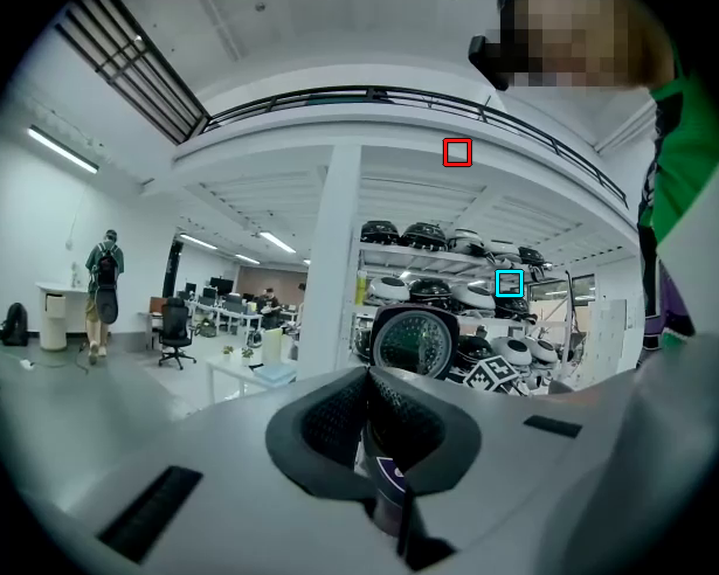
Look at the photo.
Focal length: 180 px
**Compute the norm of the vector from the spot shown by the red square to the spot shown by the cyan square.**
1.492 metres.

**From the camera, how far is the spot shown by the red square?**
1.081 metres.

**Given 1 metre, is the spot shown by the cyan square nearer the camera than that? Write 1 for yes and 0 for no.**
0

